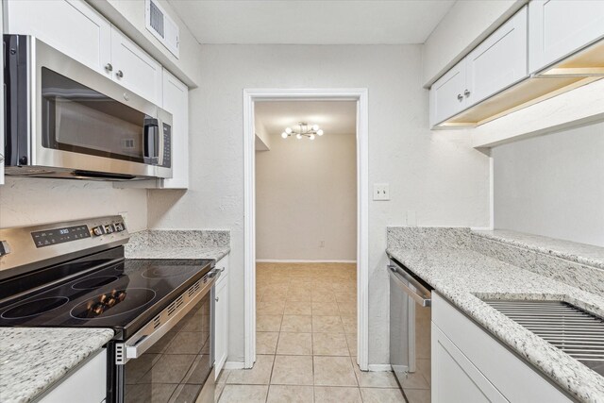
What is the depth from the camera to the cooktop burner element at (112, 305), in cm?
116.5
